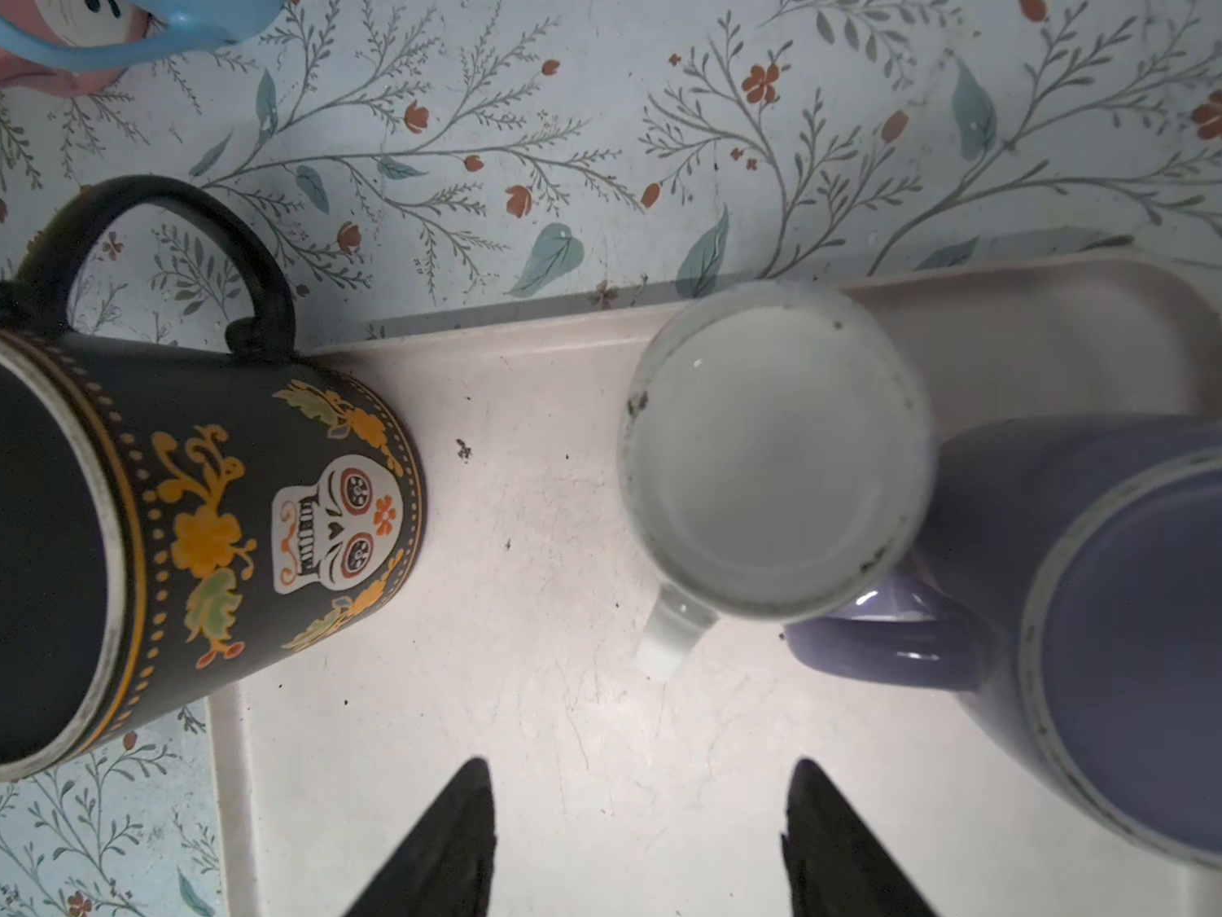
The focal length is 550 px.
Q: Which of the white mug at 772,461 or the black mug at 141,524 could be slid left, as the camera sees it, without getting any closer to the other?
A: the black mug
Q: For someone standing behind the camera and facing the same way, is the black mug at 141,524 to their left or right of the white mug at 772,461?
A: left
